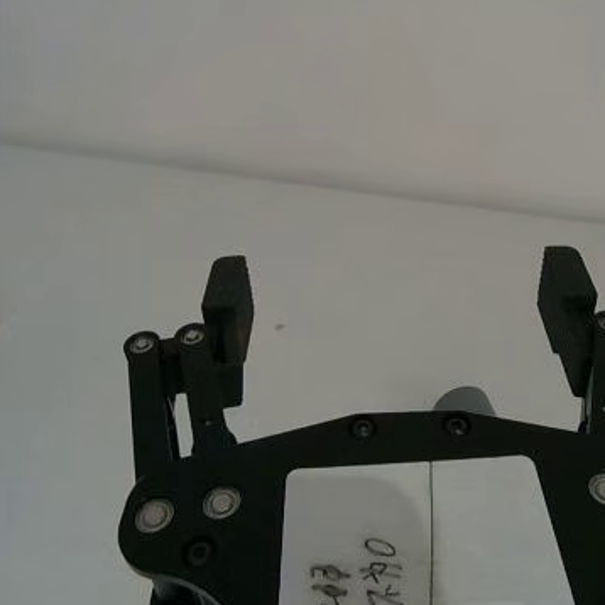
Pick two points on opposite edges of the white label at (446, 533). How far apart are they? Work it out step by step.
Physical size ≈ 4.3 cm
Endpoints: (284, 533), (553, 533)
Size in pixels = 553 - 284 = 269 px
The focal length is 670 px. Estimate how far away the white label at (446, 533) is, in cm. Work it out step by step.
Distance = focal length * physical size / size in pixels = 670 * 4.3 / 269 = 10.7 cm
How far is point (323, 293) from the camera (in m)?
0.400
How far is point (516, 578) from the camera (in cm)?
9.9
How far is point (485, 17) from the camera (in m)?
0.419
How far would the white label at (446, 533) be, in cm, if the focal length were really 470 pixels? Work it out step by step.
Distance = focal length * physical size / size in pixels = 470 * 4.3 / 269 = 7.5 cm
